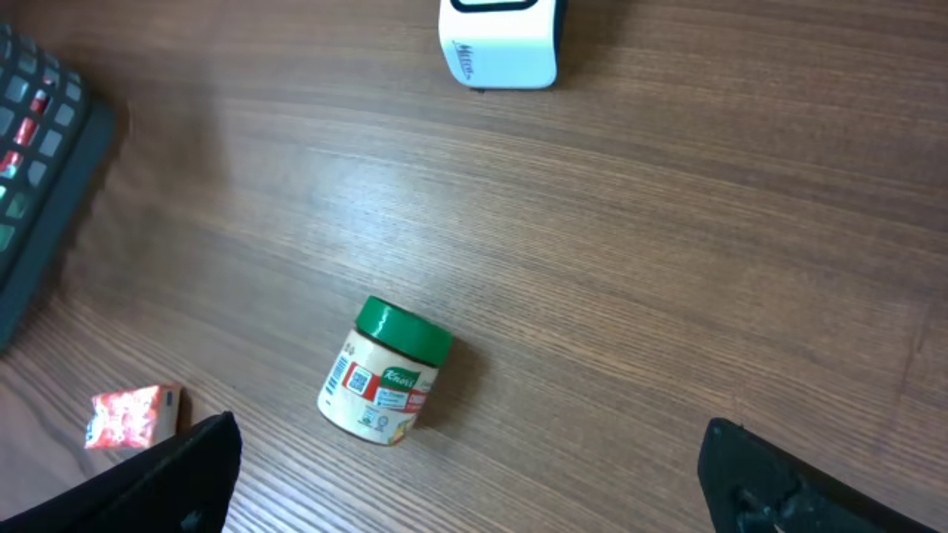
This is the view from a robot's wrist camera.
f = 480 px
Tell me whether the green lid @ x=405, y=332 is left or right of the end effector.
left
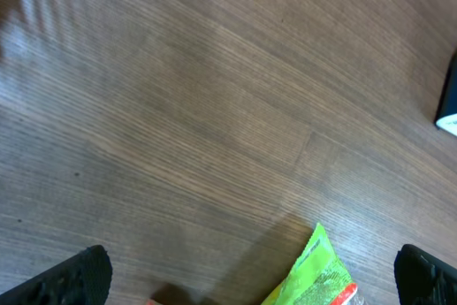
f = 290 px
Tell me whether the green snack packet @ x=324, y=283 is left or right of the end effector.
right
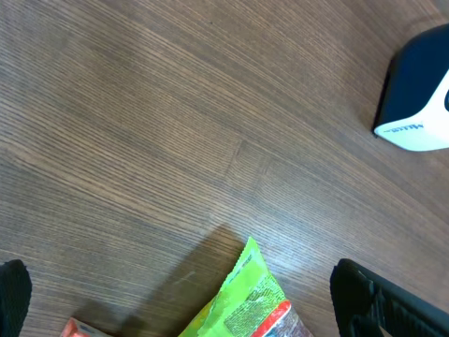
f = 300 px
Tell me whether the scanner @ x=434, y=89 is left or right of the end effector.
right
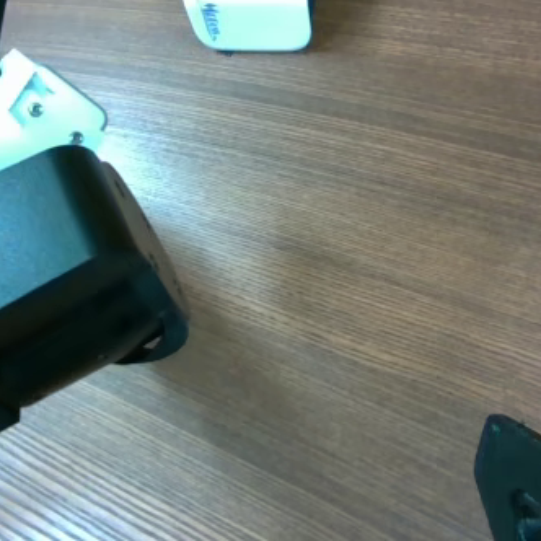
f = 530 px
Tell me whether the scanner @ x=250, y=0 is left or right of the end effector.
right
